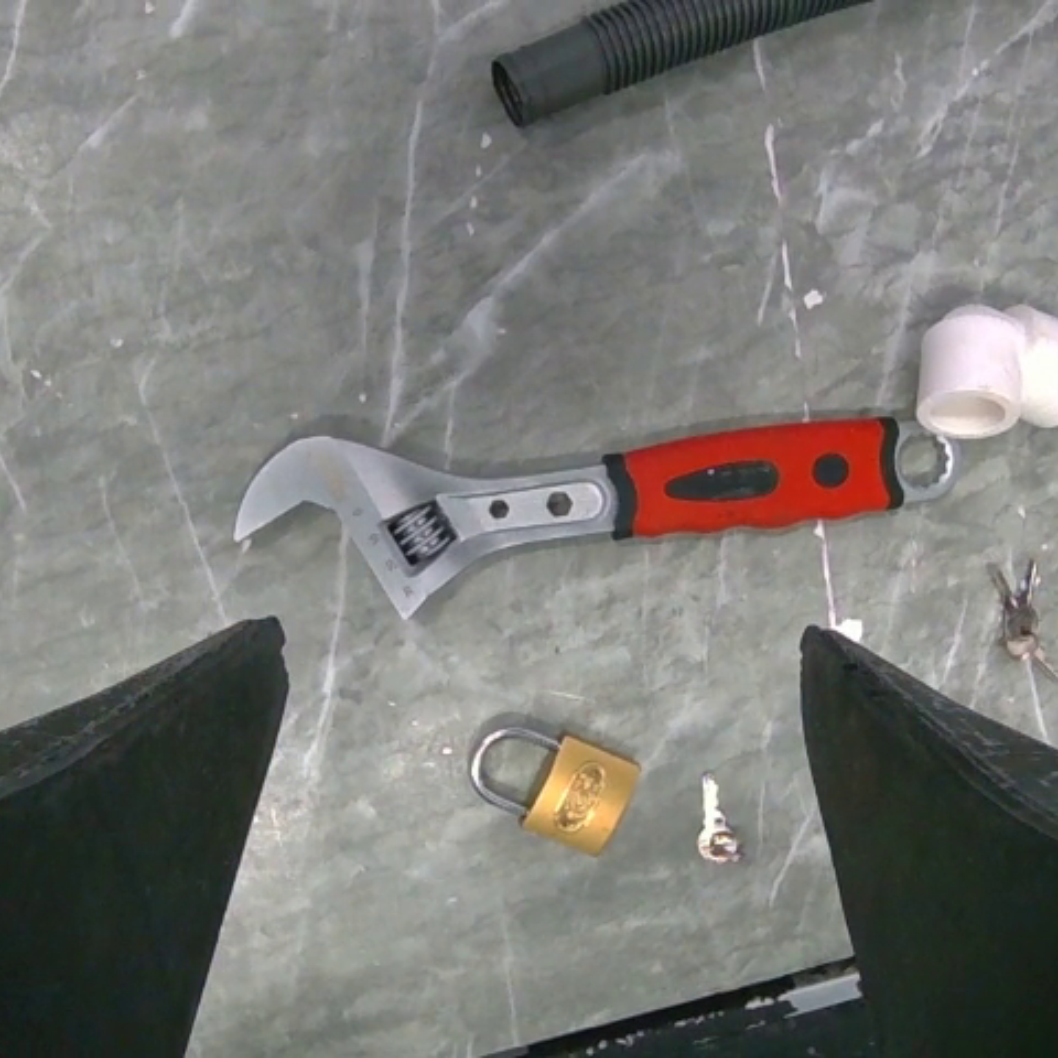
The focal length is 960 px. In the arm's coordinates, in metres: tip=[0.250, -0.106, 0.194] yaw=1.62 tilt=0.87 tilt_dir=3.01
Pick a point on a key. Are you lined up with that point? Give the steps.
Key: pixel (715, 821)
Spot straight below the gripper: (451, 566)
Offset right in the picture ≈ 0.100 m
Offset up in the picture ≈ -0.097 m
Picture right, in the arm's axes = (cos(yaw), sin(yaw)) = (cos(1.62), sin(1.62)) = (-0.049, 0.999)
Picture up, in the arm's axes = (-sin(yaw), cos(yaw)) = (-0.999, -0.049)
Move = offset right · picture right + offset up · picture up = 0.100 · (-0.049, 0.999) + (-0.097) · (-0.999, -0.049) = (0.092, 0.105) m
Target = tip + move = (0.250, -0.106) + (0.092, 0.105) = (0.342, -0.001) m
Distance to move = √(0.092² + 0.105²) = 0.140 m
Lined up (within 0.02 m)? 0.140 ≥ 0.02, so no
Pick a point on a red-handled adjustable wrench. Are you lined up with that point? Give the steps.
Red-handled adjustable wrench: pixel (611, 497)
Spot straight below the gripper: (451, 566)
Offset right in the picture ≈ 0.053 m
Offset up in the picture ≈ 0.023 m
Picture right, in the arm's axes = (cos(yaw), sin(yaw)) = (cos(1.62), sin(1.62)) = (-0.049, 0.999)
Picture up, in the arm's axes = (-sin(yaw), cos(yaw)) = (-0.999, -0.049)
Move = offset right · picture right + offset up · picture up = 0.053 · (-0.049, 0.999) + 0.023 · (-0.999, -0.049) = (-0.026, 0.052) m
Target = tip + move = (0.250, -0.106) + (-0.026, 0.052) = (0.224, -0.054) m
Distance to move = √((-0.026)² + 0.052²) = 0.058 m
Lined up (within 0.02 m)? 0.058 ≥ 0.02, so no
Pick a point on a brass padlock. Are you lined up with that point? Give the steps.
Brass padlock: pixel (580, 790)
Spot straight below the gripper: (451, 566)
Offset right in the picture ≈ 0.046 m
Offset up in the picture ≈ -0.079 m
Picture right, in the arm's axes = (cos(yaw), sin(yaw)) = (cos(1.62), sin(1.62)) = (-0.049, 0.999)
Picture up, in the arm's axes = (-sin(yaw), cos(yaw)) = (-0.999, -0.049)
Move = offset right · picture right + offset up · picture up = 0.046 · (-0.049, 0.999) + (-0.079) · (-0.999, -0.049) = (0.077, 0.050) m
Target = tip + move = (0.250, -0.106) + (0.077, 0.050) = (0.327, -0.056) m
Distance to move = √(0.077² + 0.050²) = 0.092 m
Lined up (within 0.02 m)? 0.092 ≥ 0.02, so no
